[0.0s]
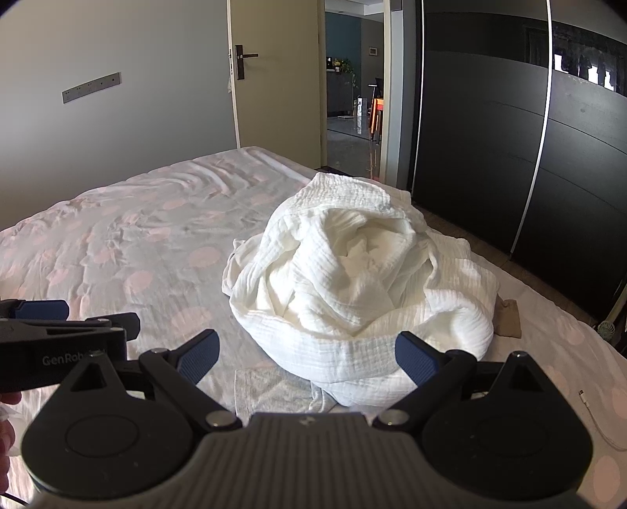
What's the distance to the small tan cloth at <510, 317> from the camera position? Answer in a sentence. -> Seen from the camera, the small tan cloth at <510, 317> lies at a depth of 0.40 meters.
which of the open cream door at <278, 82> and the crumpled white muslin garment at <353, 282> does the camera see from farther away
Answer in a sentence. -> Of the open cream door at <278, 82> and the crumpled white muslin garment at <353, 282>, the more remote from the camera is the open cream door.
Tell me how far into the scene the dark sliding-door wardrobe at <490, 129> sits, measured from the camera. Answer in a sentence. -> The dark sliding-door wardrobe at <490, 129> lies at roughly 1.16 meters from the camera.
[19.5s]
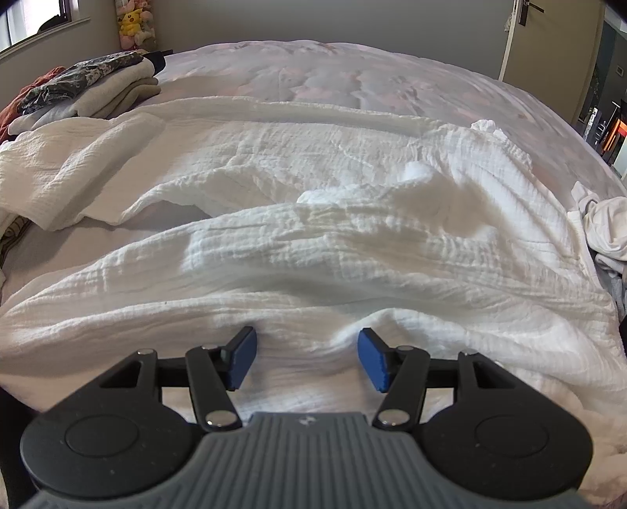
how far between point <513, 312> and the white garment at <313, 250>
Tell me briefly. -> Straight-line distance, point <513, 312> to the white garment at <313, 250>: 0.15 meters.
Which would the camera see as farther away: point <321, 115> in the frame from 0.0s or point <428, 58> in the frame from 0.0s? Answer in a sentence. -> Between point <321, 115> in the frame from 0.0s and point <428, 58> in the frame from 0.0s, the one lying at greater depth is point <321, 115> in the frame from 0.0s.
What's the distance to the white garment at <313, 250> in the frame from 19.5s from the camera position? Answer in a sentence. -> The scene depth at the white garment at <313, 250> in the frame from 19.5s is 0.16 meters.
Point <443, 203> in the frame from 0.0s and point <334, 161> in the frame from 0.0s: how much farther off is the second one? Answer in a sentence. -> The distance from the camera to point <334, 161> in the frame from 0.0s exceeds that to point <443, 203> in the frame from 0.0s by 1.22 meters.
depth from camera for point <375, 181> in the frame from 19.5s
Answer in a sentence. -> The scene depth at point <375, 181> in the frame from 19.5s is 0.29 meters.
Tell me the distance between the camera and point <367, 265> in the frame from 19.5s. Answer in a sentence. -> The distance from the camera to point <367, 265> in the frame from 19.5s is 0.16 meters.
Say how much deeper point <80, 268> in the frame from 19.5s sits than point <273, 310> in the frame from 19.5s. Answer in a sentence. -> Relative to the camera, point <80, 268> in the frame from 19.5s is deeper than point <273, 310> in the frame from 19.5s by 0.06 meters.
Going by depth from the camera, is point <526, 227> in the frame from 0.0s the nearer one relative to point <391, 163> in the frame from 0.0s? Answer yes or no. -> yes
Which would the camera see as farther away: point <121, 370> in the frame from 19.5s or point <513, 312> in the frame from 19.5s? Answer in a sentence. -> Of point <121, 370> in the frame from 19.5s and point <513, 312> in the frame from 19.5s, the camera is farther from point <513, 312> in the frame from 19.5s.
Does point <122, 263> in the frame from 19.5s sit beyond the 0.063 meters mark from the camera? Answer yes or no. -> yes
